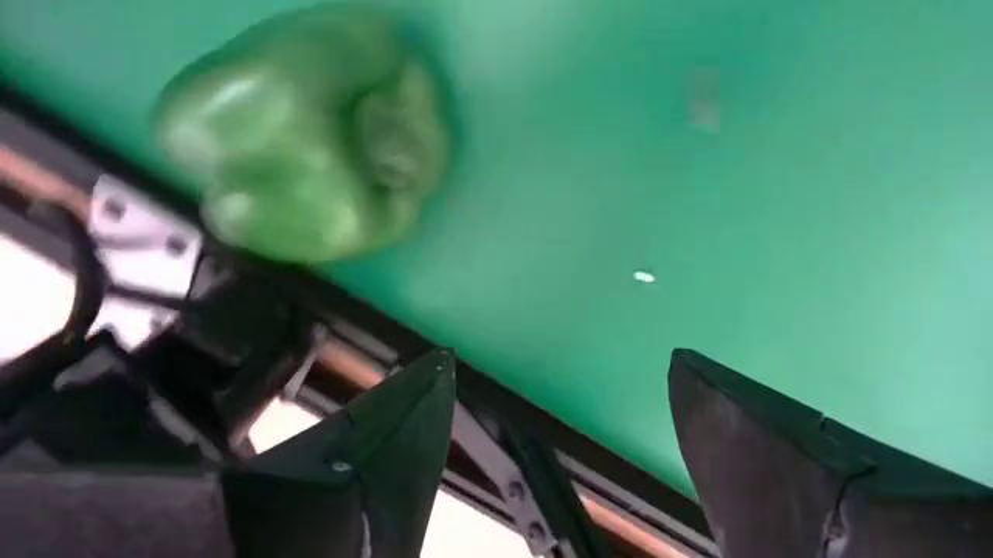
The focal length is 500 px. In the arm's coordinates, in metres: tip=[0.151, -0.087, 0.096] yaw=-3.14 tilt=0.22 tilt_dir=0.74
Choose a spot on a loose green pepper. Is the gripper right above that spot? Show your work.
Loose green pepper: at (303, 154)
Where the gripper would land: (571, 201)
Gap right in the image ≈ -0.081 m
Gap up in the image ≈ 0.030 m
Image right, in the arm's axes = (cos(yaw), sin(yaw)) = (cos(-3.14), sin(-3.14)) = (-1.000, -0.002)
Image up, in the arm's axes = (-sin(yaw), cos(yaw)) = (0.002, -1.000)
Move = gap right × image right + gap up × image up = -0.081 × (-1.000, -0.002) + 0.030 × (0.002, -1.000) = (0.081, -0.030) m
Goal = tip + move = (0.151, -0.087) + (0.081, -0.030) = (0.232, -0.117) m
Length of the move = √(0.081² + (-0.030)²) = 0.086 m
Lined up (within 0.02 m)? 0.086 ≥ 0.02, so no
